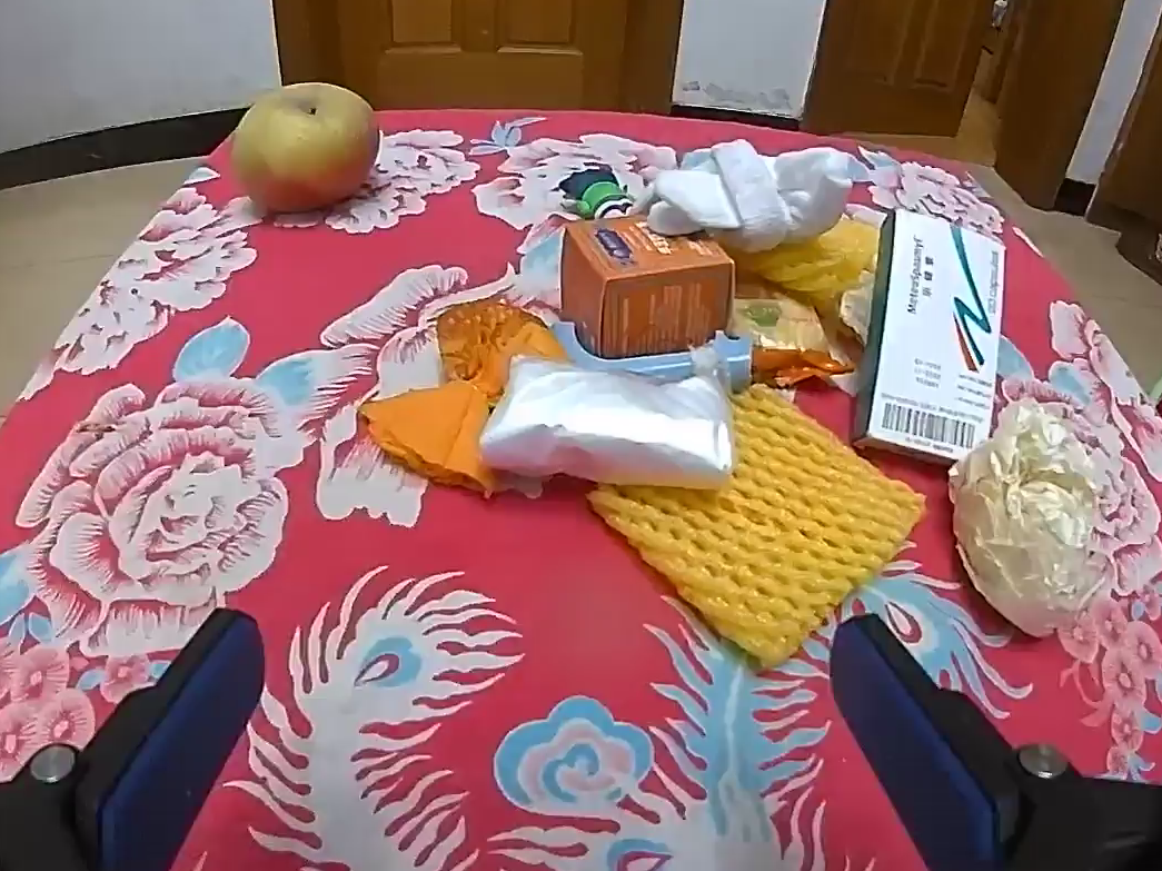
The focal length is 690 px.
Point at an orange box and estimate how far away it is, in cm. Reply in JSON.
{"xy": [646, 285], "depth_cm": 21.9}
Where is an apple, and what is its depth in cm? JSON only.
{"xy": [304, 146], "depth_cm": 28.9}
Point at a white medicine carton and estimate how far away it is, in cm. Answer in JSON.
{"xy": [935, 342], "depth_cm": 21.5}
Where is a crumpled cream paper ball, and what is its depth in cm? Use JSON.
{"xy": [1031, 518], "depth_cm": 16.5}
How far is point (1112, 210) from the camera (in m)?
1.672
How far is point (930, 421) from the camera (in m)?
0.212
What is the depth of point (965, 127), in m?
2.110
